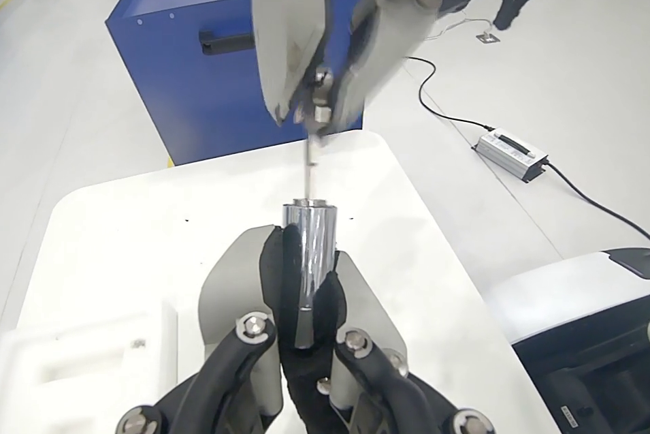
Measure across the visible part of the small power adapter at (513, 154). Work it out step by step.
Actual span ~ 28.7 cm
Edges: (481, 136), (542, 172)
Span in pixels = sqrt((542 - 481)**2 + (172 - 136)**2) = 71 px
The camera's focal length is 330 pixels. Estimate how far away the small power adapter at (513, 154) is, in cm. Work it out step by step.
Depth = focal length * actual span / span in pixels = 330 * 28.7 / 71 = 133.4 cm
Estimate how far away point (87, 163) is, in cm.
159.0
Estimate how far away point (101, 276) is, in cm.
45.9
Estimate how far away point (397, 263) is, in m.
0.432
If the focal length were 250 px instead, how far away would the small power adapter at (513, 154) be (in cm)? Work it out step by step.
Depth = focal length * actual span / span in pixels = 250 * 28.7 / 71 = 101.1 cm
